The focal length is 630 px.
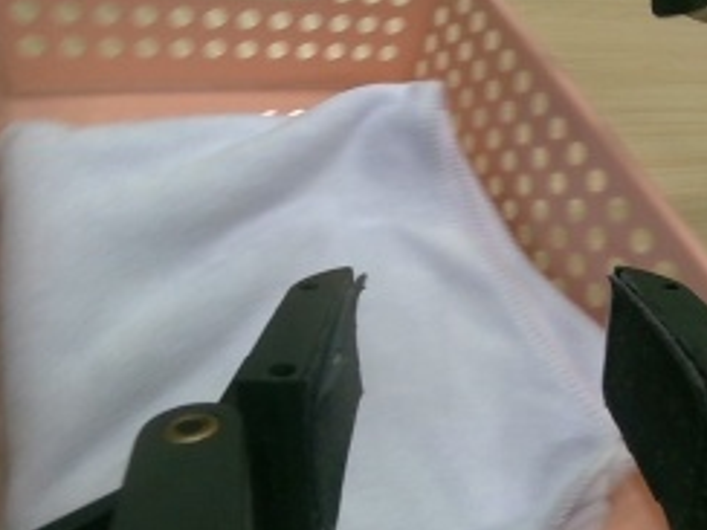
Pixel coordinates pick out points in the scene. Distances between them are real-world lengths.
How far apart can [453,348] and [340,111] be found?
0.107 m

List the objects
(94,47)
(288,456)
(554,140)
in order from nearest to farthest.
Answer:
(288,456)
(554,140)
(94,47)

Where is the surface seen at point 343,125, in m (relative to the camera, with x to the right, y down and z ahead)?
(-0.003, -0.056, 0.255)

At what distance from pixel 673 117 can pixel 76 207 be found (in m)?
0.377

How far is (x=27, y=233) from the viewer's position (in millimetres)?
205

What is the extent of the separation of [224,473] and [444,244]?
188mm

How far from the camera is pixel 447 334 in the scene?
0.711ft

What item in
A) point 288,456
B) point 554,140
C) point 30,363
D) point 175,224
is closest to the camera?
point 288,456

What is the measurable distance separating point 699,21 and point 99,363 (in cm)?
57.3

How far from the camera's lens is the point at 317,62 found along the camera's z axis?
33.0 cm

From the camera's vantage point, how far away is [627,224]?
21.7 cm

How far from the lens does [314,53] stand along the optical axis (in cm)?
32.6

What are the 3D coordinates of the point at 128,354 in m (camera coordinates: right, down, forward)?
(-0.064, 0.026, 0.188)

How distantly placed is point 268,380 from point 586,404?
0.525 feet

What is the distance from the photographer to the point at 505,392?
0.204 meters

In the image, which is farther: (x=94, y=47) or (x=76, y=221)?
(x=94, y=47)

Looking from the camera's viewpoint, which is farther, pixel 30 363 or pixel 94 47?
pixel 94 47

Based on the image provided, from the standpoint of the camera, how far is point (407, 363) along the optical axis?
208 mm

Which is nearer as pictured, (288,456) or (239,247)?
(288,456)

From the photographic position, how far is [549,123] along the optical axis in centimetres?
25.1

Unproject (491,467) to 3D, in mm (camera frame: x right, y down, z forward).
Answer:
(42, 62, 188)

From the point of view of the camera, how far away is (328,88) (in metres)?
0.343

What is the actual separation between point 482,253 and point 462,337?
0.041 m
